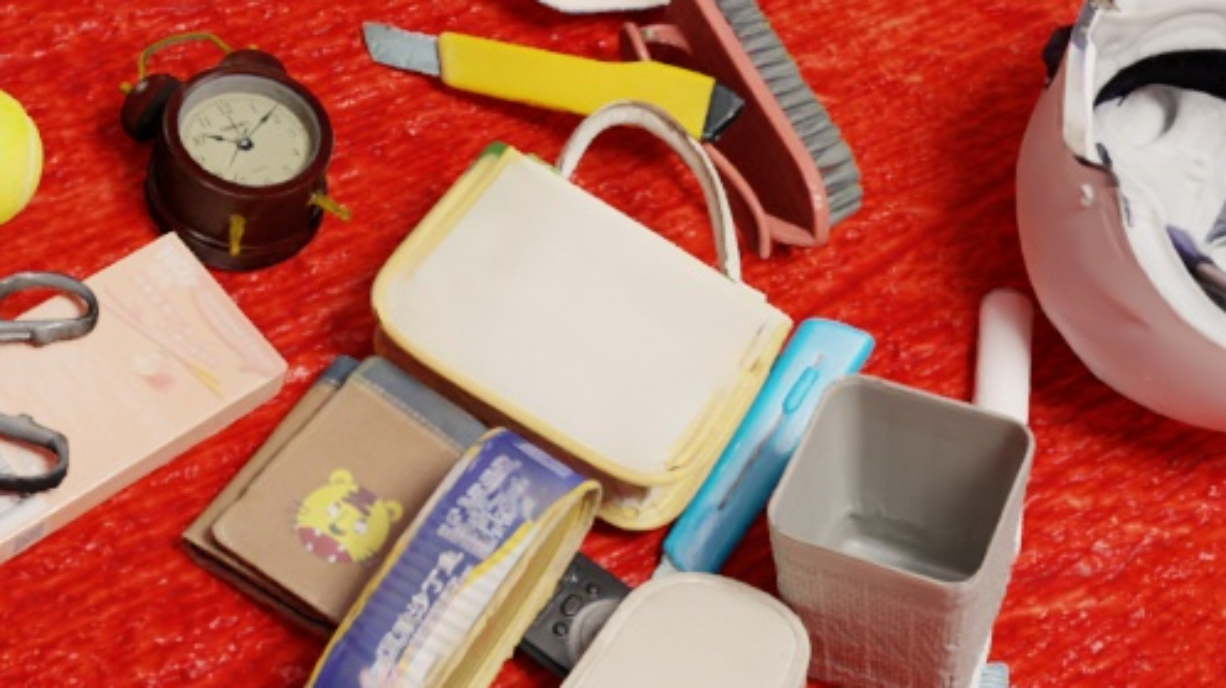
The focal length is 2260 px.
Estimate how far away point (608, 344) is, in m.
0.977
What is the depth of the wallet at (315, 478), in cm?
94.6
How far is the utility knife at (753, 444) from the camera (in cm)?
100.5
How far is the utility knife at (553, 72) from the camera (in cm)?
108.3
